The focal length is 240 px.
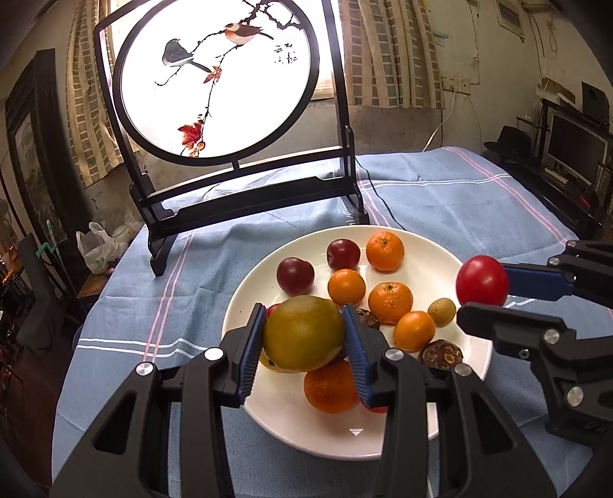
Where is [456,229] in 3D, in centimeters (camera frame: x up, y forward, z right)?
(3.5, 31.0, 23.8)

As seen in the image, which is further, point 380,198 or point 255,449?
point 380,198

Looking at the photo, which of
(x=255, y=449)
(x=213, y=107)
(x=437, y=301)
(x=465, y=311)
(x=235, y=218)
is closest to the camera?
(x=465, y=311)

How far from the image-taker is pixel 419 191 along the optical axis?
406 mm

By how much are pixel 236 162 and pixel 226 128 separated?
0.056 m

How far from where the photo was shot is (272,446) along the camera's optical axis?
14.2 centimetres

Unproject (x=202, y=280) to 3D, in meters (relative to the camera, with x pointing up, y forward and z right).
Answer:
(-0.038, 0.292, -0.135)

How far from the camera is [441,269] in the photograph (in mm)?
233

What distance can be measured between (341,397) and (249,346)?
0.333 ft

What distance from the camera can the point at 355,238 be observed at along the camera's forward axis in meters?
0.292

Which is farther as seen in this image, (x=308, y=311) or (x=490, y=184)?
(x=490, y=184)

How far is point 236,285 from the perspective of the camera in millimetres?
295

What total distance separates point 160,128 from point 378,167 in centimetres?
44.9

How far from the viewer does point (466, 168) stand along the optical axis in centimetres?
45.8

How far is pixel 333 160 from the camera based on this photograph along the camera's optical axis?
0.537 meters

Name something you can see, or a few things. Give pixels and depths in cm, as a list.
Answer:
- red tomato [482, 280]: 8.3 cm
- blue striped cloth [440, 191]: 39.8 cm
- brown wrinkled fruit [440, 352]: 15.3 cm
- yellow-green fruit [302, 333]: 9.7 cm
- round bird screen [215, 76]: 23.7 cm
- white plate [452, 268]: 22.1 cm

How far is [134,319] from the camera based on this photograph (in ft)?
0.846

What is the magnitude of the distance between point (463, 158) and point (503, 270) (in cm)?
60.6
